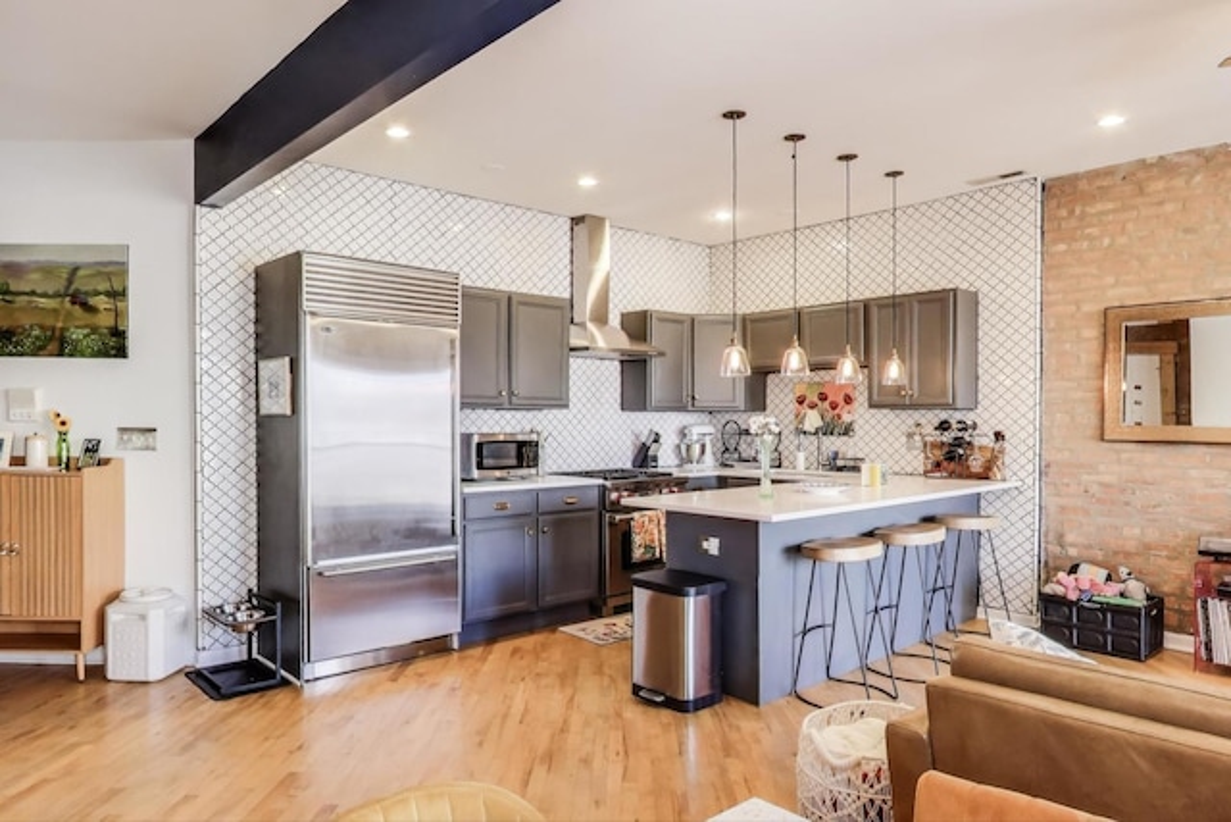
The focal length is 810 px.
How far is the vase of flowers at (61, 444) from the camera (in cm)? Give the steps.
Opposite edges: (58, 411), (67, 470)
Physical span ≈ 32.8 cm
Apparent span = √((67 - 58)² + (470 - 411)²) = 60 px
Distance = focal length · physical span / apparent span = 810 · 32.8 / 60 = 442.8 cm
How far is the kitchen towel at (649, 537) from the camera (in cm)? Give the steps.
Opposite edges: (648, 510), (648, 561)
Physical span ≈ 38.0 cm
Apparent span = 561 - 510 = 51 px
Distance = focal length · physical span / apparent span = 810 · 38.0 / 51 = 603.5 cm
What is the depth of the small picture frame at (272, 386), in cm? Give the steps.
Opposite edges: (274, 357), (274, 416)
Physical span ≈ 32.6 cm
Apparent span = 416 - 357 = 59 px
Distance = focal length · physical span / apparent span = 810 · 32.6 / 59 = 447.6 cm
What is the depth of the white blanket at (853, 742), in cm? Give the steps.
Opposite edges: (813, 747), (886, 737)
Physical span ≈ 24.2 cm
Apparent span = √((886 - 813)² + (747 - 737)²) = 74 px
Distance = focal length · physical span / apparent span = 810 · 24.2 / 74 = 264.9 cm
